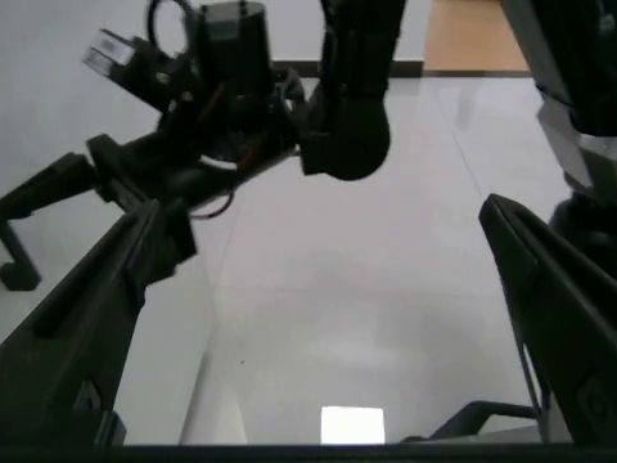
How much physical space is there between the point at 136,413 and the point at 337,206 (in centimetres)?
85.0

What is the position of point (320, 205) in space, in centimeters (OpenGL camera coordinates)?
(3.5, 7.8, -125.9)

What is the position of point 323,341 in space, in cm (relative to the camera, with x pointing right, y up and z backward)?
(3.1, -24.1, -92.2)

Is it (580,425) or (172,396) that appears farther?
(172,396)

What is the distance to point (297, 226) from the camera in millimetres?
1156

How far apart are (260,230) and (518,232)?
1.04 m

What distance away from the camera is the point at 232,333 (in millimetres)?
897

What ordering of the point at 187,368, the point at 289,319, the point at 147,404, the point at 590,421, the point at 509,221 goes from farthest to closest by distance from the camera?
the point at 289,319 → the point at 187,368 → the point at 147,404 → the point at 509,221 → the point at 590,421

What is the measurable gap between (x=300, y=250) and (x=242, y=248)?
0.490 ft

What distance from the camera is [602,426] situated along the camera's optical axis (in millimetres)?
82

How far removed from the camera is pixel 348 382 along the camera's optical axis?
0.84 metres

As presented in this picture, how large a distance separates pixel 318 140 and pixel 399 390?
0.68 meters

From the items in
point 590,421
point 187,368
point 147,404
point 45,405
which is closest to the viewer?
point 45,405

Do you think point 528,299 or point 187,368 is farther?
point 187,368

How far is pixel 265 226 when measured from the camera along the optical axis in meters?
1.15

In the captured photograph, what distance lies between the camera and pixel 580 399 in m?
0.09

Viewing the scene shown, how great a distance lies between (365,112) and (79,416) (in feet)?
0.92

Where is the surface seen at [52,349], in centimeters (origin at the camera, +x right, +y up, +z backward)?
(-4.7, -2.1, -7.5)

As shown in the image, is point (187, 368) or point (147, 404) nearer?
point (147, 404)

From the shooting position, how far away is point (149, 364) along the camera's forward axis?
0.58m

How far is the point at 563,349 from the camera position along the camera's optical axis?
92mm

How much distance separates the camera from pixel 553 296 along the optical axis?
96 millimetres
